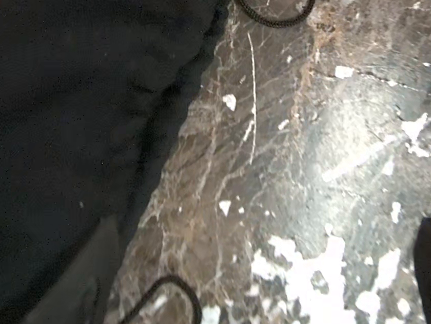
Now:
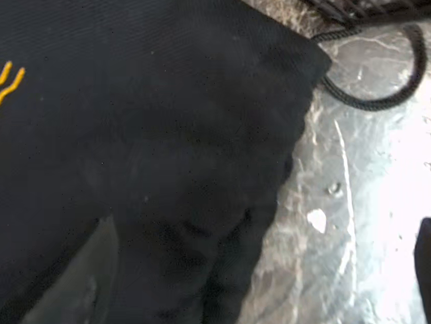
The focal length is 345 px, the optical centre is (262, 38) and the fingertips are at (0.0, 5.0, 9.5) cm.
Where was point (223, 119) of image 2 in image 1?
[162, 9]
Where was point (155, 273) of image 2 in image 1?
[106, 120]
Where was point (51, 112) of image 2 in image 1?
out of view
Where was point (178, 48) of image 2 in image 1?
out of view
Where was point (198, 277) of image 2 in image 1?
[138, 125]
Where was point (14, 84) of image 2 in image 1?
out of view
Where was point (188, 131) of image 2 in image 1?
[136, 17]
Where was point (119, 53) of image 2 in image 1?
out of view
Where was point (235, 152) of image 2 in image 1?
[169, 32]
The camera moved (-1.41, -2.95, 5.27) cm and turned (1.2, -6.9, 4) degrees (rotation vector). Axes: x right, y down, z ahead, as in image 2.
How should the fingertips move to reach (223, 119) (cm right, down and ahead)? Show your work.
Same point in image 1: (162, 9)
Lens distortion: small, but non-square pixels can throw off triangulation
Depth by eye ≈ 10.4 cm
Right of the camera = (x − centre x) × depth ÷ focal length = (223 − 262) × 10.4 ÷ 345 = -1.2 cm
Down from the camera = (y − centre y) × depth ÷ focal length = (119 − 38) × 10.4 ÷ 345 = 2.4 cm
From the fingertips = (right, down, depth) − fingertips = (-1.2, 2.4, 10.4) − (0.0, 5.0, 9.5) = (-1.2, -2.6, 0.9) cm
Between the fingers? no
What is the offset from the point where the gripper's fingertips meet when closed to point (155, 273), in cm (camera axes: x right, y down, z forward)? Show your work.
Same point in image 1: (106, 120)
Lens distortion: small
Corrected for the turn = (106, 120) rotated by (-1.2, 6.9, -4) degrees = (159, 133)
Parallax in y = 133 − 273 = -140 px
Pixels from centre = 133 − 38 = 95 px
Depth = (focal length × move down − pixels from centre × move ahead) ÷ parallax = (345 × (-2.95) − 95 × 5.27) ÷ (-140) = (-1017.75 − 500.65) ÷ (-140) = -1518.4 ÷ (-140) = 10.8 cm
Right of the camera ≈ -3.4 cm
Down from the camera ≈ 6.8 cm
From the fingertips = (right, down, depth) − fingertips = (-3.4, 6.8, 10.8) − (0.0, 5.0, 9.5) = (-3.4, 1.8, 1.3) cm
Between the fingers? no
